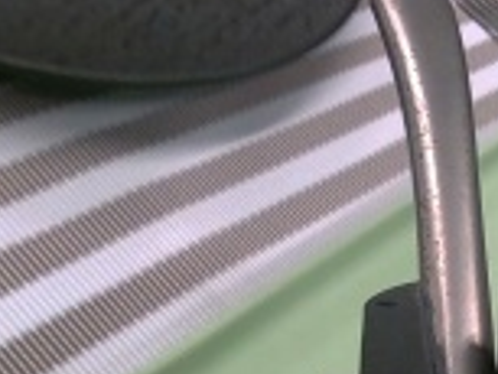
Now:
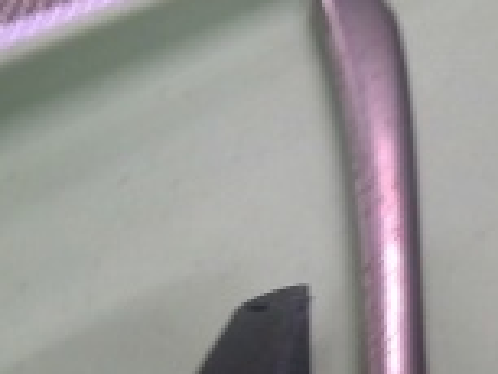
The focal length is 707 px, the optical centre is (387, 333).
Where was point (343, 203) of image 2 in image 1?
out of view
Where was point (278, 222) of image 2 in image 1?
out of view
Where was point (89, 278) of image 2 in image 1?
out of view
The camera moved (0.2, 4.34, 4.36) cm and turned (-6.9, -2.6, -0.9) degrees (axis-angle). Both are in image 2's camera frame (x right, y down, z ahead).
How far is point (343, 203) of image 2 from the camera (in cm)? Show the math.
Match in image 1: out of view, so can't triangulate
Estimated depth ~ 13.5 cm
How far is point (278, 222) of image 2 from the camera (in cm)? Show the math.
Match in image 1: out of view, so can't triangulate
Estimated depth ~ 12.9 cm
